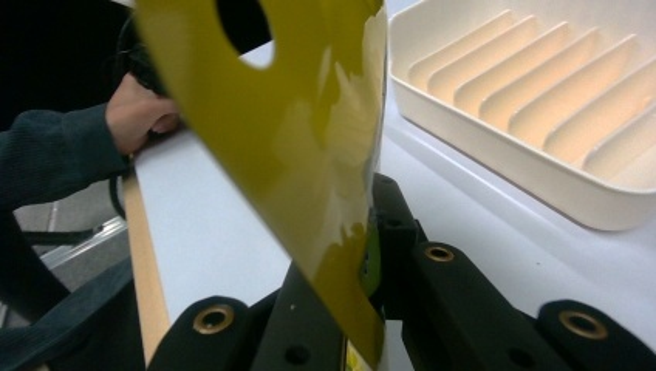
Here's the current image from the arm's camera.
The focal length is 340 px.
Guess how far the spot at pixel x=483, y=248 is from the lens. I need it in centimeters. about 23.3 cm
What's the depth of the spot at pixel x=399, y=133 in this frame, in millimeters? about 334 mm
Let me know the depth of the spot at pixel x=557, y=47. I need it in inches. about 11.3 in
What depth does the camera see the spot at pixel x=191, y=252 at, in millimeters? about 296 mm
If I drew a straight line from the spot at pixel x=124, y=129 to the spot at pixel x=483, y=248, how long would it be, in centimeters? about 39.2 cm
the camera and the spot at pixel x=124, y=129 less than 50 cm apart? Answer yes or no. yes
